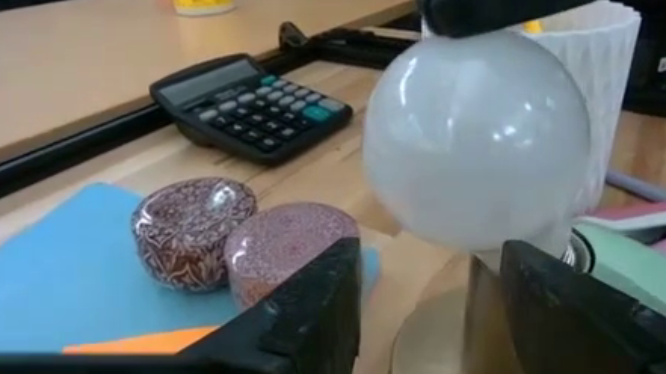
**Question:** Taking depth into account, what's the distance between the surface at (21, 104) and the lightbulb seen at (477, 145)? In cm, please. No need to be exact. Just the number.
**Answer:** 57

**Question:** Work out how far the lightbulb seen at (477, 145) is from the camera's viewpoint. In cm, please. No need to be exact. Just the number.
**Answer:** 10

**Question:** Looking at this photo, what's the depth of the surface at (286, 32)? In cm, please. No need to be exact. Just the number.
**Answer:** 63

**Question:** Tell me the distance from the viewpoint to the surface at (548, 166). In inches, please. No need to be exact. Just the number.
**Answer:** 4

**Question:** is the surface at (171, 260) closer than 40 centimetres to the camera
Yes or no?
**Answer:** Yes

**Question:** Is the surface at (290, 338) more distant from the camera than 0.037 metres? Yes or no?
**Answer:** Yes

